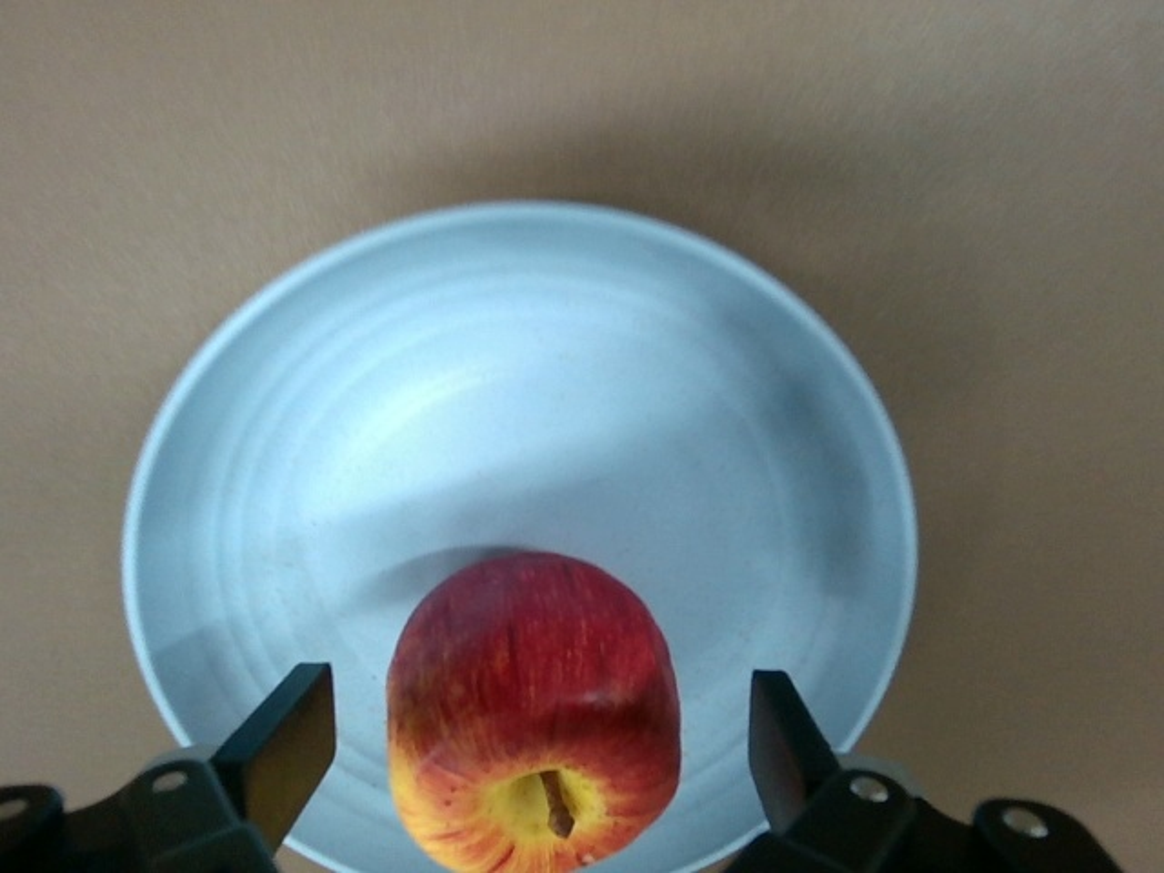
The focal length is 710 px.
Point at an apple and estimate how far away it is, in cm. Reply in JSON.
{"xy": [533, 713], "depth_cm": 14.0}
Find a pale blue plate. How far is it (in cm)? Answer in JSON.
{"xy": [364, 401], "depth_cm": 17.8}
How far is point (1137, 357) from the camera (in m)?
0.195
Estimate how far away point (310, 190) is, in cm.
16.9
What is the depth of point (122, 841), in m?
0.096
